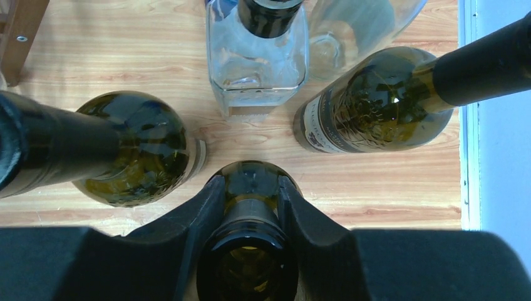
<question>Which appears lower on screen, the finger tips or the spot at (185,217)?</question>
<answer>the spot at (185,217)</answer>
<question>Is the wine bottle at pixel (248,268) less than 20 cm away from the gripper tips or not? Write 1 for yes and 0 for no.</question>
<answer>1</answer>
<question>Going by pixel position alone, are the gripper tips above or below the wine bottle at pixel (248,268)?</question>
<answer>above</answer>
